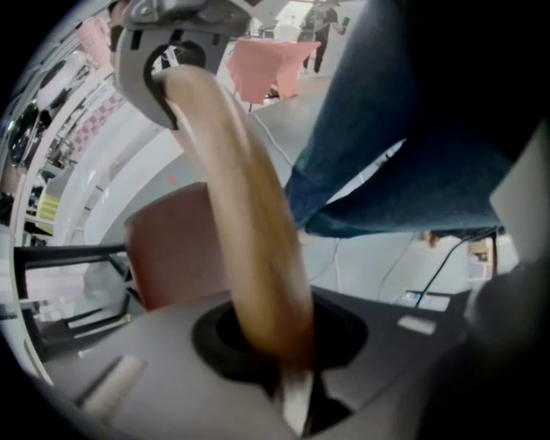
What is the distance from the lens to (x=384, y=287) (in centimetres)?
69.6

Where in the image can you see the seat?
(172, 249)

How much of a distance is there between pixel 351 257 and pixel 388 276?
39.5 centimetres

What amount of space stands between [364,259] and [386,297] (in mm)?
373

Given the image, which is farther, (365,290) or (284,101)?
(284,101)

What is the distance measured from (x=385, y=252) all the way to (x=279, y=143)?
108.5 centimetres

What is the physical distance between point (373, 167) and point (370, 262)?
0.755 meters

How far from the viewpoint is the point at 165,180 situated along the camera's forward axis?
0.703m

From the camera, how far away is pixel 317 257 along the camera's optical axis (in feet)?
2.323

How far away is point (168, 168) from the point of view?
718mm

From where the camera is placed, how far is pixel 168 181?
704 millimetres

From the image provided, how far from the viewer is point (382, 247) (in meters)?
0.763

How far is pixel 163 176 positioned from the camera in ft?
2.318

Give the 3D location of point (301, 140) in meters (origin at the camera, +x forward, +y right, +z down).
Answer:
(0.839, 0.186, -0.582)

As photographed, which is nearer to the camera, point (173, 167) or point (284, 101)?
point (173, 167)

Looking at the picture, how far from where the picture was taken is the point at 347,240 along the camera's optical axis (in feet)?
2.453

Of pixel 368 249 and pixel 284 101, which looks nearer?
pixel 368 249

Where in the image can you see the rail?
(249,232)

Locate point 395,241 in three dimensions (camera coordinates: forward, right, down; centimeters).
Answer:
(79.1, 94.2, 16.0)
